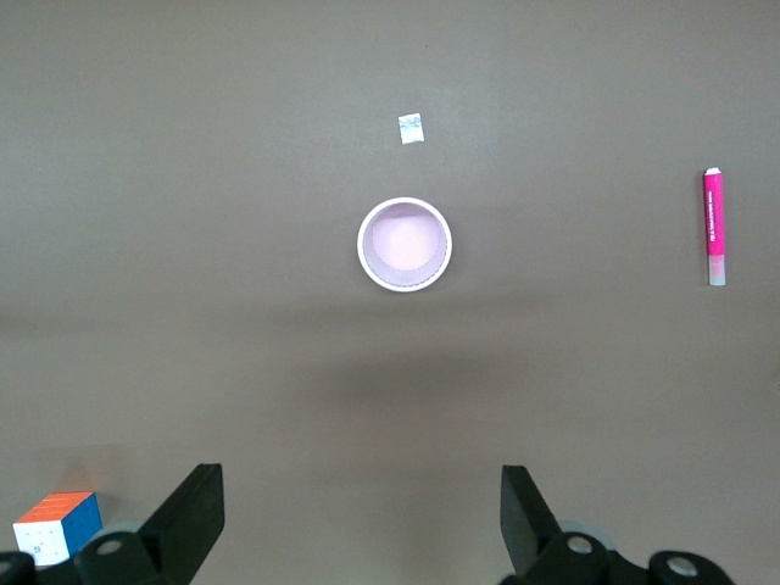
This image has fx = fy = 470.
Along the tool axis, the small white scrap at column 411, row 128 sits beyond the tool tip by 0.374 metres.
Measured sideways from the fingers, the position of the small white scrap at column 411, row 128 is 0.029 metres right.
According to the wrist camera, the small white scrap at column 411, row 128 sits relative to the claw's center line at 0.216 metres up.
